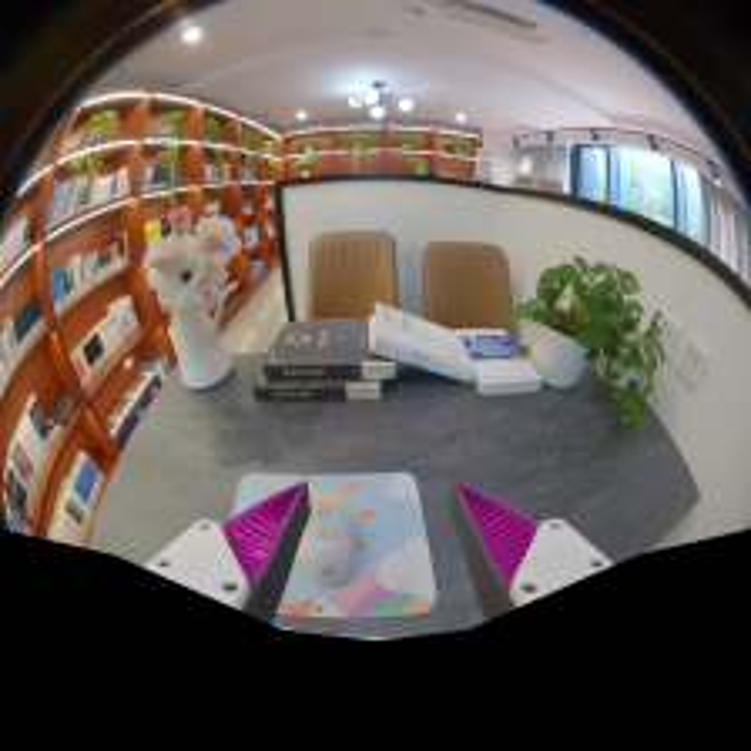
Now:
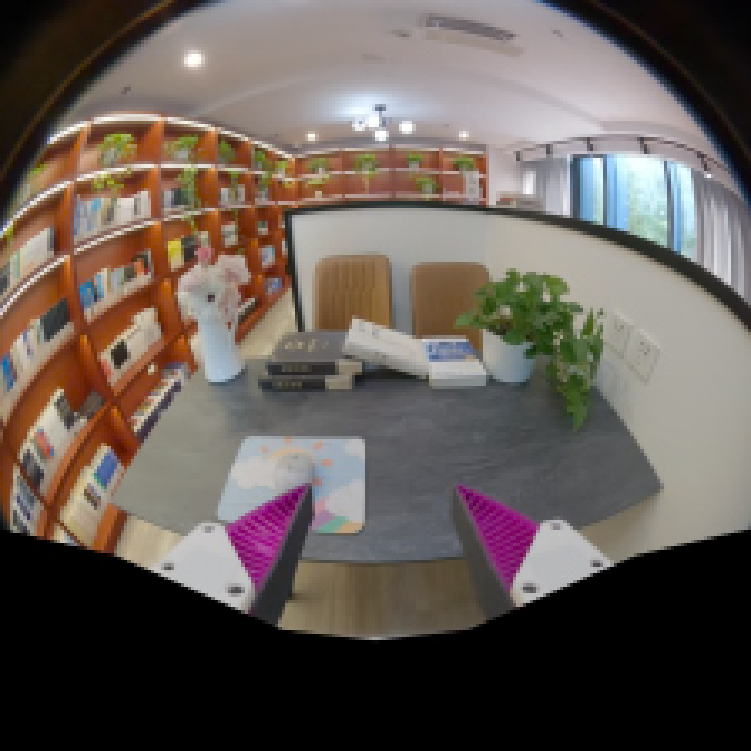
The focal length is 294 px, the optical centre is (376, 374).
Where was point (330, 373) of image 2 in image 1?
[351, 378]
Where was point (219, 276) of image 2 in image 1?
[198, 247]
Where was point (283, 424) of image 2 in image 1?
[294, 452]
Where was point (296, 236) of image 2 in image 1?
[288, 211]
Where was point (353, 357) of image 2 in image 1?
[383, 356]
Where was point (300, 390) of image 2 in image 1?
[310, 401]
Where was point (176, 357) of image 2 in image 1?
[154, 348]
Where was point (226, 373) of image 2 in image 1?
[208, 377]
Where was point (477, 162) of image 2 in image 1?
[472, 146]
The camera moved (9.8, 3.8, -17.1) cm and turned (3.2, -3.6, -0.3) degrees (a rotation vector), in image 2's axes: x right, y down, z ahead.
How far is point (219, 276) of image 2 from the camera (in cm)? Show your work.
Match in image 1: (198, 247)
Lens distortion: too large to triangulate
Depth by eye: about 59.7 cm
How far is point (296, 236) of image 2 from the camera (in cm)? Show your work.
Match in image 1: (288, 211)
Lens distortion: too large to triangulate
Depth by eye: about 149.6 cm
